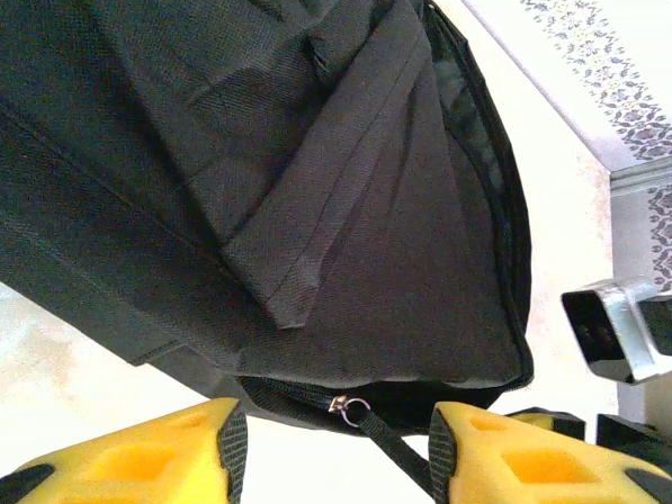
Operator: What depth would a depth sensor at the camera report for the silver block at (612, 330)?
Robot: Around 18.4 cm.
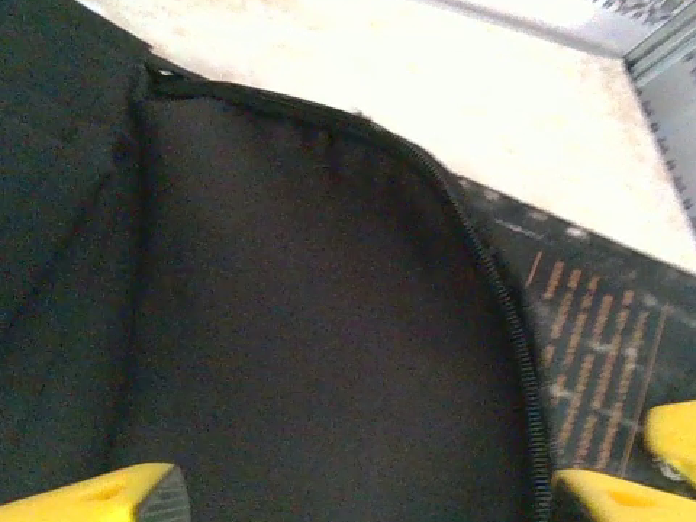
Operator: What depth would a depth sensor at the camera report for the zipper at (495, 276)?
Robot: Around 20.1 cm.
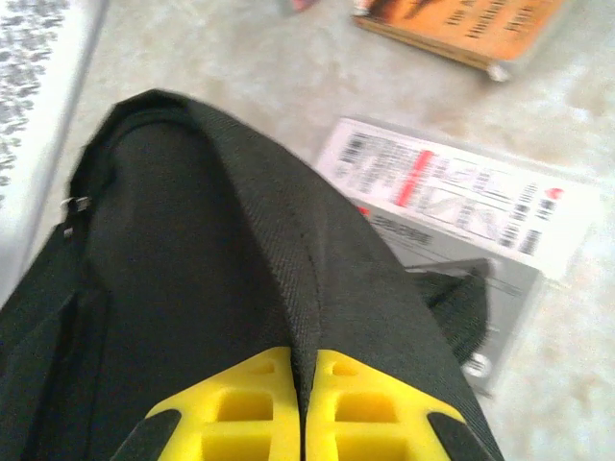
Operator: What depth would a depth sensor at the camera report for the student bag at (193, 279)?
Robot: Around 19.6 cm.
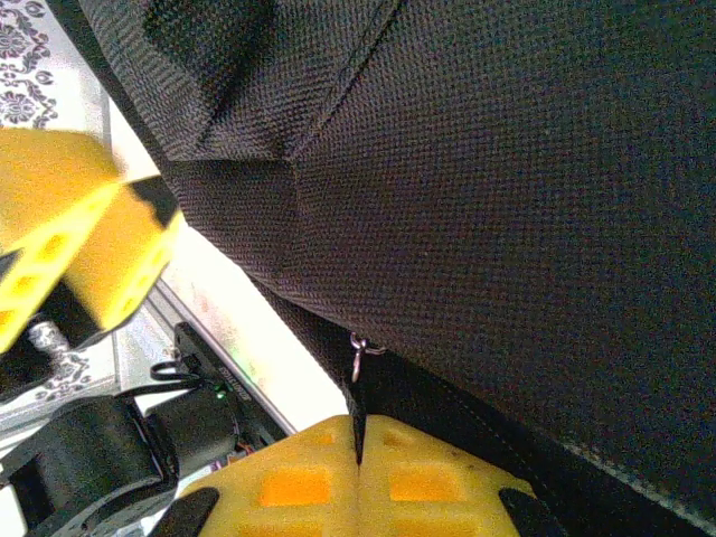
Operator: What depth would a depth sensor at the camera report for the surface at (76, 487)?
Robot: Around 27.3 cm.
